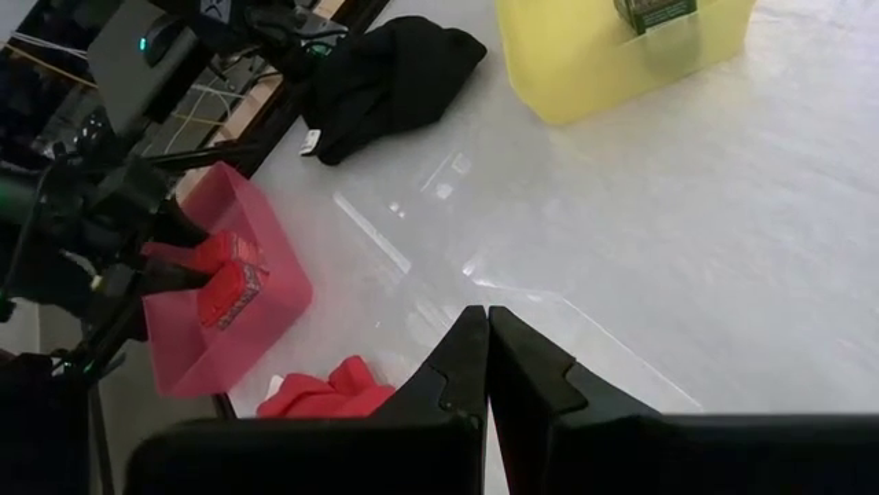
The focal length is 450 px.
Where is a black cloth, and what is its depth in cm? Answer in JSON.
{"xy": [392, 76], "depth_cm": 47.8}
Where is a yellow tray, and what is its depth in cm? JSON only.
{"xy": [584, 66], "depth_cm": 34.6}
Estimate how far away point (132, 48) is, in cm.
105.2
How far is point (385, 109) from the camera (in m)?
0.501
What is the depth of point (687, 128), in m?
0.351
